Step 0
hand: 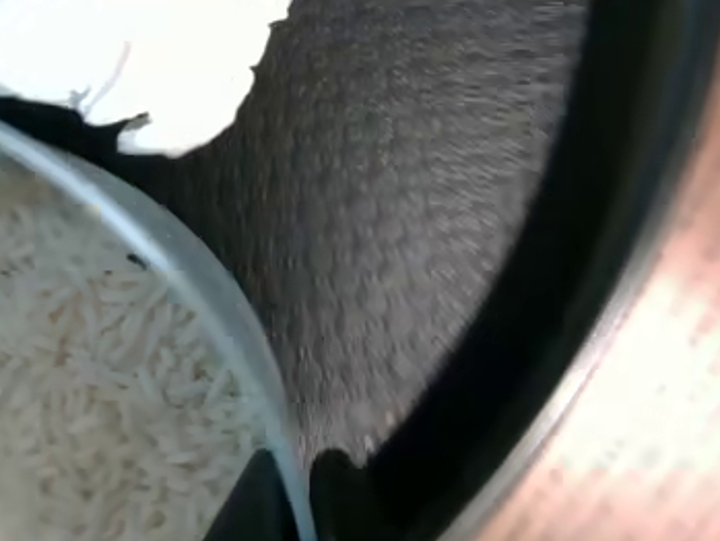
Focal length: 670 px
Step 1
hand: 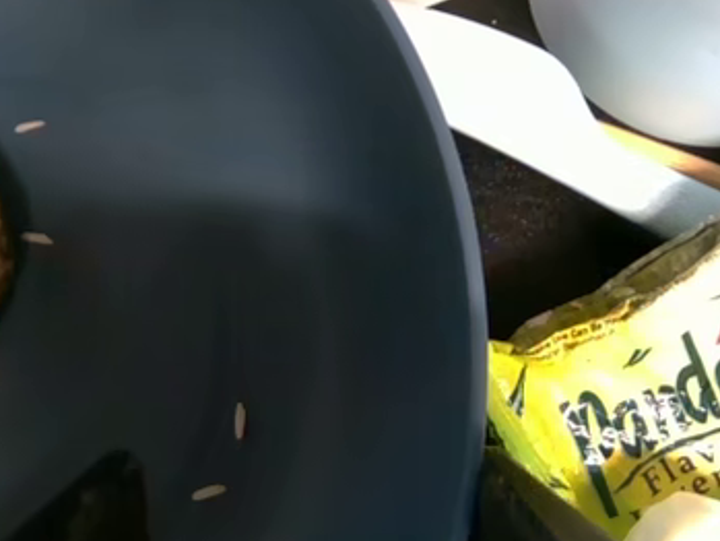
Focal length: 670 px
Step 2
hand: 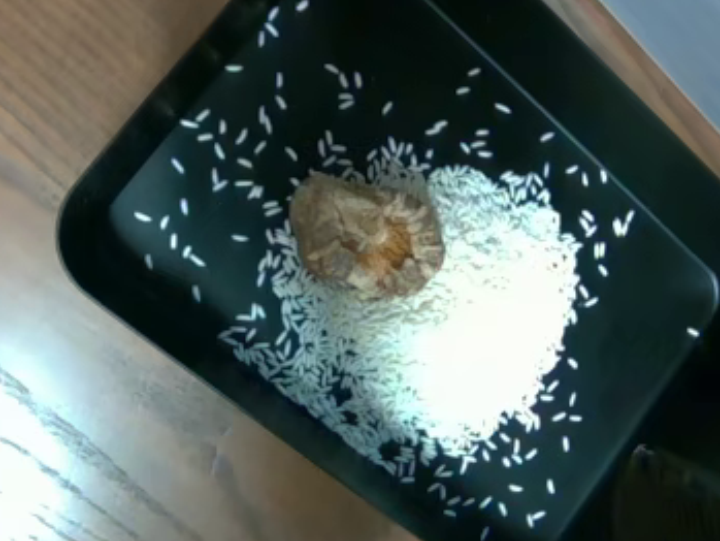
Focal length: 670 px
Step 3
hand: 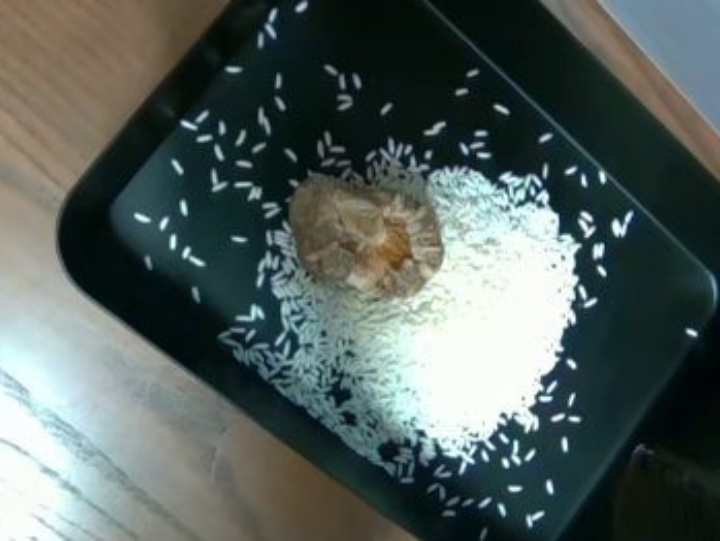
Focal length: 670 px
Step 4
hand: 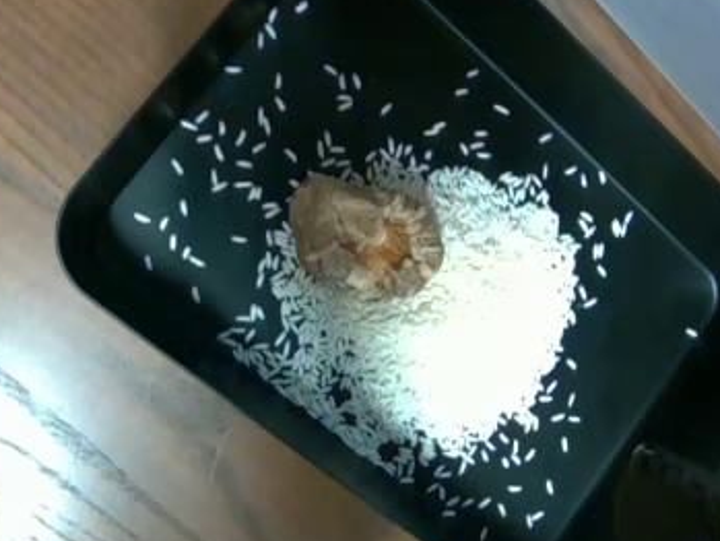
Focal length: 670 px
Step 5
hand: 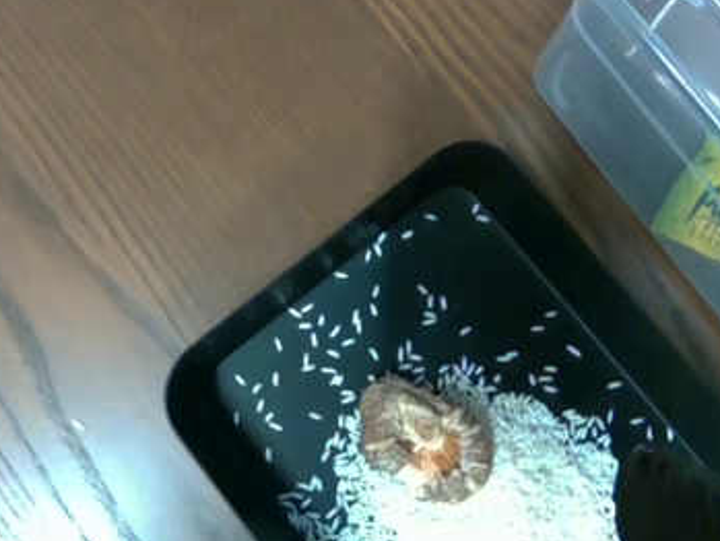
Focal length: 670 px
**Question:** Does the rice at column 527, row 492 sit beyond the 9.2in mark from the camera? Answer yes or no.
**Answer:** yes

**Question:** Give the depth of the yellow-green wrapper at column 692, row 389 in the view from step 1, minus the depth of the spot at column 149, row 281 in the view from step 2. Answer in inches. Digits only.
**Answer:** -5.1

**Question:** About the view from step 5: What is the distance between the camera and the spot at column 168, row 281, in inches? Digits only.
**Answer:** 12.6

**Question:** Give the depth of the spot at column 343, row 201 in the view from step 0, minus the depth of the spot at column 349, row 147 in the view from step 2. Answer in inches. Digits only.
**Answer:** -5.8

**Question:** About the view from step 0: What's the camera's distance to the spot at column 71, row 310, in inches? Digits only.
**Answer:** 4.5

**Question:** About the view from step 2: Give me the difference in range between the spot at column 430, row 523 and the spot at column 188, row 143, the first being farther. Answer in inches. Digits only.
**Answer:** 1.6

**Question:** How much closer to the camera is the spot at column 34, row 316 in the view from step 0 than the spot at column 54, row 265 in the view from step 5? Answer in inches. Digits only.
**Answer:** 8.0

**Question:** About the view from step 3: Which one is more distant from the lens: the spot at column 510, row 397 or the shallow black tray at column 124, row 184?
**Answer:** spot at column 510, row 397

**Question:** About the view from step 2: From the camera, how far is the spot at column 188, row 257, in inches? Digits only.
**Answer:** 10.1

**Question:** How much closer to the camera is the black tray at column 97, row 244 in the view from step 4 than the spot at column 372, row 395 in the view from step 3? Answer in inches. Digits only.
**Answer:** 1.6

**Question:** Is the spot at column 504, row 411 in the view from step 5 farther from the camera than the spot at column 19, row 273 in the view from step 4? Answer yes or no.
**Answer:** yes

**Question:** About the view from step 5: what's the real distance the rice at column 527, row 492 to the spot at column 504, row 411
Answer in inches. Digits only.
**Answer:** 1.5

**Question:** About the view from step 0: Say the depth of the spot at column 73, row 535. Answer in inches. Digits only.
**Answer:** 4.8

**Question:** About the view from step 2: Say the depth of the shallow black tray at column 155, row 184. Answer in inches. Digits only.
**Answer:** 9.9

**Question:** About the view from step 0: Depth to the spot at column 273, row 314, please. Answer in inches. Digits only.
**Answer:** 5.1

